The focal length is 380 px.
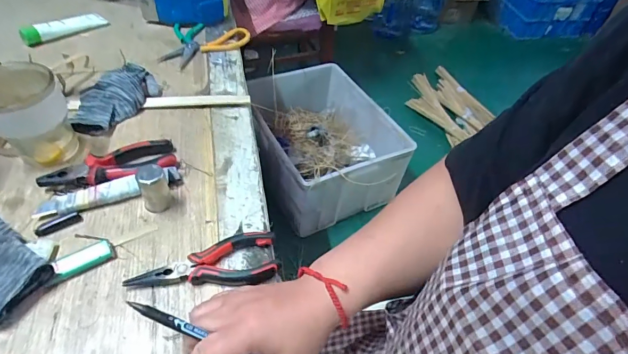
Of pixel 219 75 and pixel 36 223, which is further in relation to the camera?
pixel 219 75

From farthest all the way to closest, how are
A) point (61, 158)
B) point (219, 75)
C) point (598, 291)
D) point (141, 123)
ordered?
1. point (219, 75)
2. point (141, 123)
3. point (61, 158)
4. point (598, 291)

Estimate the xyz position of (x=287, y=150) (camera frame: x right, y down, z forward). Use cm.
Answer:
(-7.7, -7.9, 110.0)

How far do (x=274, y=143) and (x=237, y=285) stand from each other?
28.02 inches

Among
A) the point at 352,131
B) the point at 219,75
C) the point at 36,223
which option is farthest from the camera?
the point at 352,131

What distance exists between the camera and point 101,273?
39.7cm

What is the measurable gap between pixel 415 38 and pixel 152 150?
6.795ft

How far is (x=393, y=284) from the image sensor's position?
1.134 feet

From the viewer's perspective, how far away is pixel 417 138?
1.504 m

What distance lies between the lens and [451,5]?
2219mm

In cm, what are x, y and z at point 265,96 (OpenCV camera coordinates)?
(-16.0, -26.6, 124.7)

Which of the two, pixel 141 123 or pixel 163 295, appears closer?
pixel 163 295

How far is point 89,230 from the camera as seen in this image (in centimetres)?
42.9

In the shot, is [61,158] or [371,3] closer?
[61,158]

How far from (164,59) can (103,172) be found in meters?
0.271

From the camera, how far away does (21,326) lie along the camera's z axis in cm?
35.5

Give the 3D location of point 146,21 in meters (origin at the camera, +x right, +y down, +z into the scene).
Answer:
(-0.318, -0.294, 0.712)

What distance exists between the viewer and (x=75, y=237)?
0.421 m

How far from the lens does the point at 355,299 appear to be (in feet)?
1.120

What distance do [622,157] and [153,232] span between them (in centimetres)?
42.7

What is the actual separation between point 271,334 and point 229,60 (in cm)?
49.9

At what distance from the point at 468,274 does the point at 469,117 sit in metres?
1.594

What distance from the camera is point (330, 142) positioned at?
112.9 centimetres
